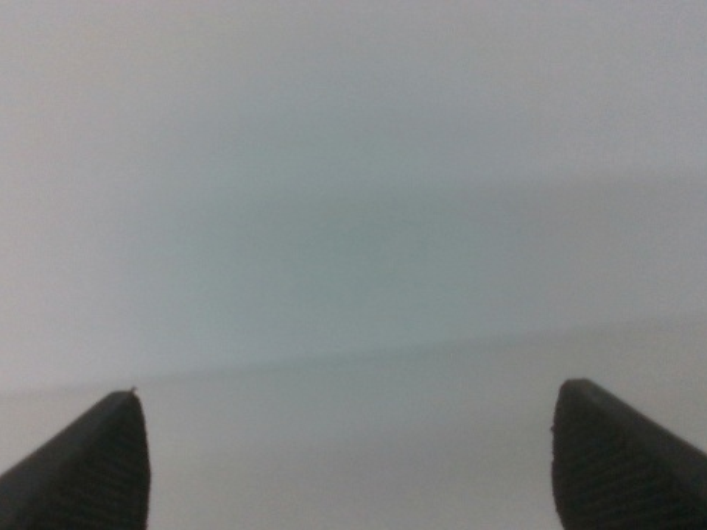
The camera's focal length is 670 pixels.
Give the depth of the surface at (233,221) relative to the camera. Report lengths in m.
Its depth is about 0.576 m.

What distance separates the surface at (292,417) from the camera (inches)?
The surface at (292,417) sits about 23.8 in away.

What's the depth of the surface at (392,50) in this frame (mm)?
About 554 mm.

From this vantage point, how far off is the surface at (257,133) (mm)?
Roughly 549 mm from the viewpoint.

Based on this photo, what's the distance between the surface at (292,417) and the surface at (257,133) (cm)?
Roughly 25.5 cm.

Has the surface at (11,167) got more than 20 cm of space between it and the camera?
Yes.

